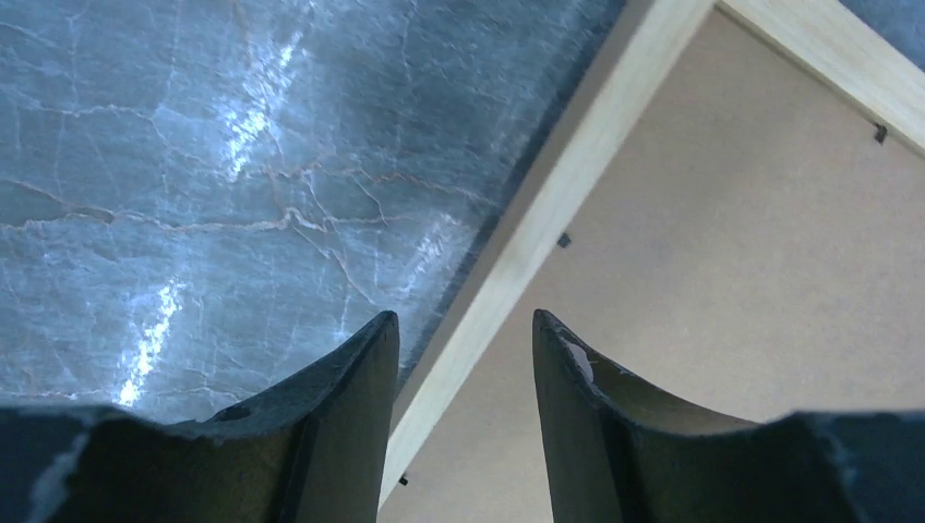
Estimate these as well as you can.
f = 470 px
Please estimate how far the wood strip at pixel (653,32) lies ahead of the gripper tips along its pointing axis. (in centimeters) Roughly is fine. Around 5 centimeters to go.
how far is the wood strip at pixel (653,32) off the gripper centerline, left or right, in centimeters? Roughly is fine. Just about 5 centimeters to the right.
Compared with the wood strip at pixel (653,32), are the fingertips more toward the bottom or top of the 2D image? The fingertips are nearer the bottom of the 2D image than the wood strip at pixel (653,32).
